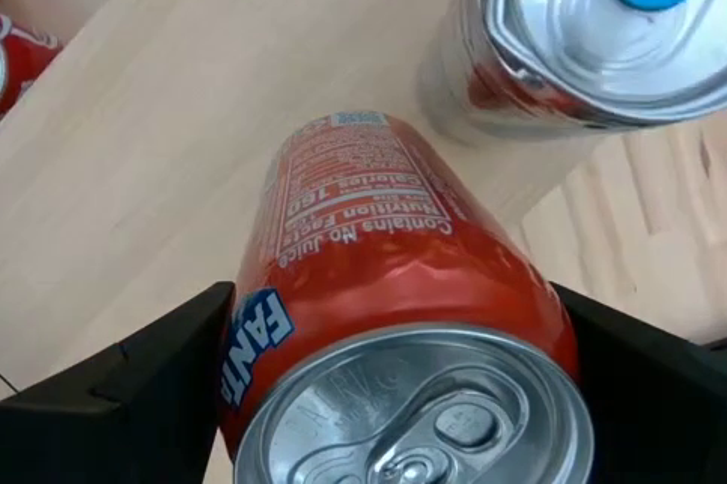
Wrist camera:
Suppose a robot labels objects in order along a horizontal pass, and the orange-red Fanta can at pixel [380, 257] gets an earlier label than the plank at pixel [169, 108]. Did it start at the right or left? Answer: right
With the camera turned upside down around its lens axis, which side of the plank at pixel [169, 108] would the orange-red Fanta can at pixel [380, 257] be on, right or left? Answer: left
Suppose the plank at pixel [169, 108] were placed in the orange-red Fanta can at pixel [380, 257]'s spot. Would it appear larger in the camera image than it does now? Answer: yes
